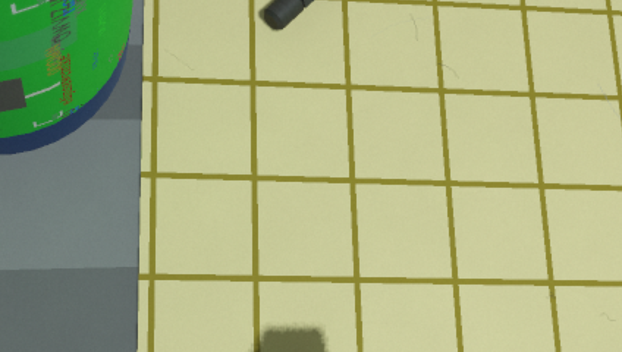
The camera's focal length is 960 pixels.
### Estimate depth: the point at x=69, y=53. (Unit: centimetres) No need to be exact. Format: JSON
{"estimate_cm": 19}

### In this photo, does the point at x=188, y=33 lie less than 30 centimetres from the point the shot was taken from? Format: JSON
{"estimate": true}

### What depth would a depth sensor at the camera report for the point at x=346, y=82? (Unit: centimetres) No need to be exact. Format: JSON
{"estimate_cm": 26}

### how far apart the point at x=188, y=33 and the point at x=69, y=53
(Unit: centimetres) No need to be exact. Format: JSON
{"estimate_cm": 7}

### How far into the scene is the point at x=147, y=276, counting from the camera? (Unit: centimetres) No need to be exact. Format: JSON
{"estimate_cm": 23}

### depth from camera for the point at x=220, y=260
(Unit: centimetres) No need to be exact. Format: JSON
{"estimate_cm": 24}

### What distance is the point at x=542, y=253 from the camera at? (Unit: centimetres) No need to be exact. Format: JSON
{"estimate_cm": 26}

### Give me the range from the camera to the point at x=580, y=263. (Unit: centimetres) No need to be exact. Format: JSON
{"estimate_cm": 26}

